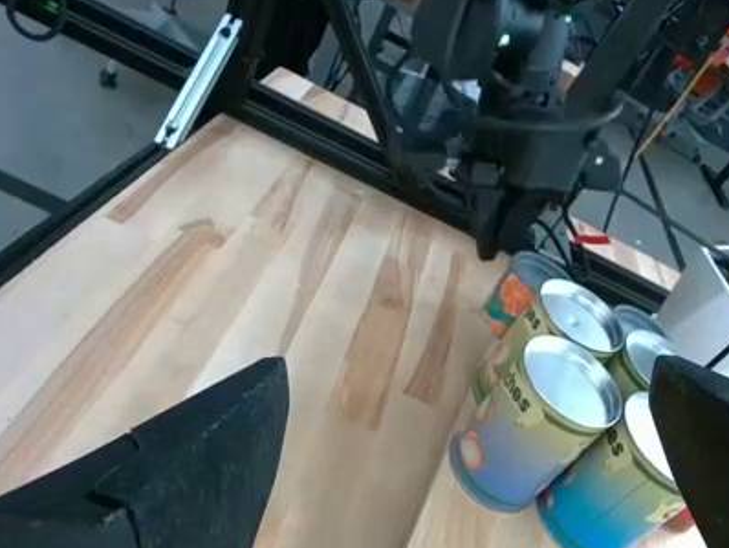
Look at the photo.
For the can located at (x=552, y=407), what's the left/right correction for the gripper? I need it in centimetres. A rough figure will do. 6 centimetres to the right, approximately.
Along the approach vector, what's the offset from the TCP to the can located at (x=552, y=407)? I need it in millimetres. Roughly 191 millimetres.
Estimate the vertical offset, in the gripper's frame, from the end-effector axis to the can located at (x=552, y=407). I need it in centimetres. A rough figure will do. Move the gripper 12 centimetres down.
